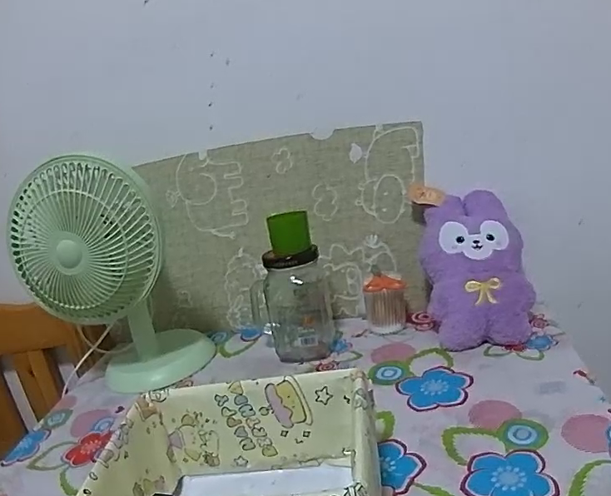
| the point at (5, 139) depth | 31.4 in. |
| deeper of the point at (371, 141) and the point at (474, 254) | The point at (371, 141). |
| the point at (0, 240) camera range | 33.2 in. |
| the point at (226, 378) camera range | 25.4 in. |
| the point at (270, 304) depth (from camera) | 25.2 in. |
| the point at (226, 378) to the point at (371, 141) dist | 14.9 in. |
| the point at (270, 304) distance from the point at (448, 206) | 10.7 in. |
